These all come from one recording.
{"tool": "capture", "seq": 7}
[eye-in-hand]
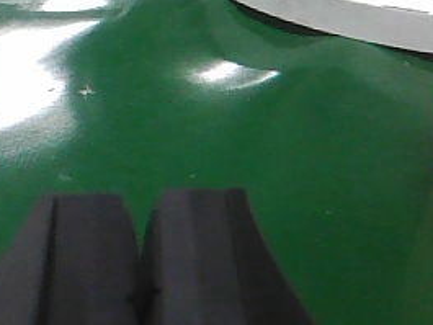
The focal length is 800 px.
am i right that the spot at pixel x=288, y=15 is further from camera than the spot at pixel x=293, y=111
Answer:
yes
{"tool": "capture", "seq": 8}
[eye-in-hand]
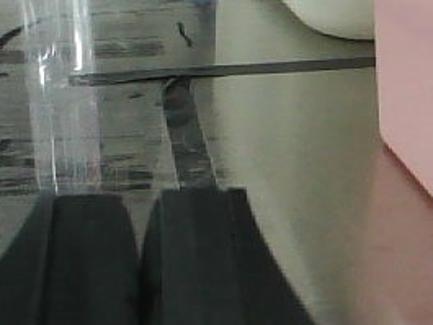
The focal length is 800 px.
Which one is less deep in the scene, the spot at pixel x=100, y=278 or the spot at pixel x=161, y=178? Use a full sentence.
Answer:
Between the spot at pixel x=100, y=278 and the spot at pixel x=161, y=178, the lens is nearest to the spot at pixel x=100, y=278.
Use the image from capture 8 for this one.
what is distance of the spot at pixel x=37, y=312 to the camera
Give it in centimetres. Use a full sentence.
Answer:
Relative to the camera, the spot at pixel x=37, y=312 sits at a depth of 8.5cm.
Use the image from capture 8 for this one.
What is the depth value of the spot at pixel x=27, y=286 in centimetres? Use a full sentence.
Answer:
The camera is separated from the spot at pixel x=27, y=286 by 8.9cm.
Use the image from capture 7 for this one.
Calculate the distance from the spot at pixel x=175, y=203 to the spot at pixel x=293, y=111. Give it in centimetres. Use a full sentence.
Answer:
In the real scene, the spot at pixel x=175, y=203 and the spot at pixel x=293, y=111 are separated by 43.2cm, point to point.
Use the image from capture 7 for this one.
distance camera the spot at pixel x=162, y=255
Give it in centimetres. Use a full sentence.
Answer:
In camera coordinates, the spot at pixel x=162, y=255 has a depth of 10.1cm.
